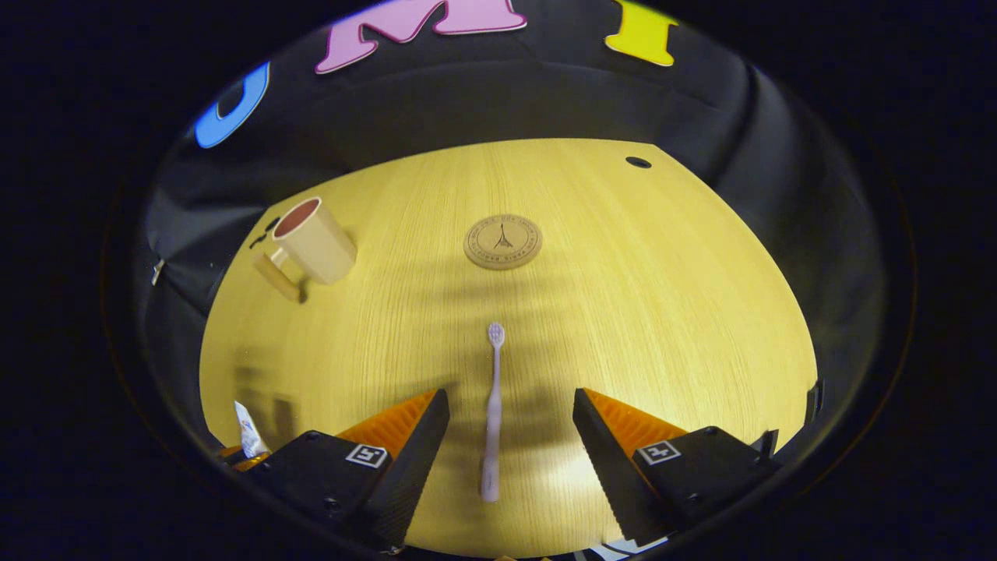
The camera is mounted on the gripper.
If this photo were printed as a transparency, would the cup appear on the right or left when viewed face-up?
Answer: Left
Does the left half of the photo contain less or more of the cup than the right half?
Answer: More
